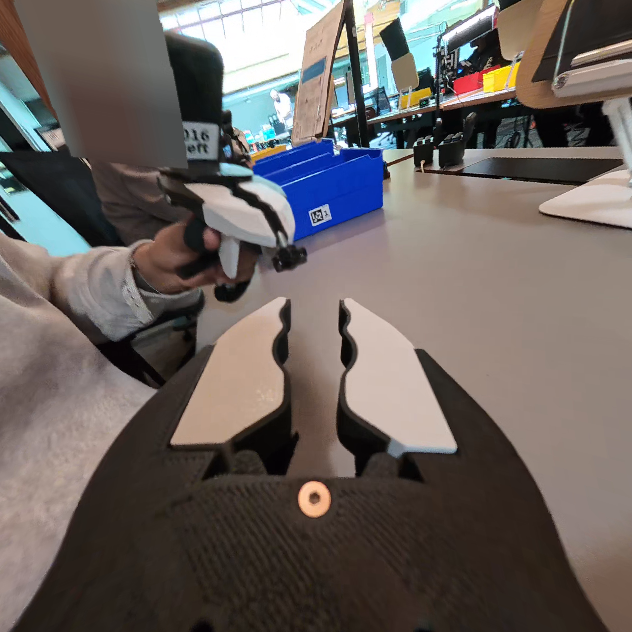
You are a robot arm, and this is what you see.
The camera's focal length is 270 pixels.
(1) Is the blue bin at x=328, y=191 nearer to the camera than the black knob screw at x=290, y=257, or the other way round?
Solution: the black knob screw
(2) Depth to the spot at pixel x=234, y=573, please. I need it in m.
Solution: 0.042 meters
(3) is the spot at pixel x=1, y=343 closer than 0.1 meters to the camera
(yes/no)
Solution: no
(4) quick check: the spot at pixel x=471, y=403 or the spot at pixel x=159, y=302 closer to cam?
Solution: the spot at pixel x=471, y=403
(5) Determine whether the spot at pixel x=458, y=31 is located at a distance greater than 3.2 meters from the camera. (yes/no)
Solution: no
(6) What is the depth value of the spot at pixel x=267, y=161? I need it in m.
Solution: 0.854 meters
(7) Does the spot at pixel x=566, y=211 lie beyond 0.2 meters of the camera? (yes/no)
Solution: yes
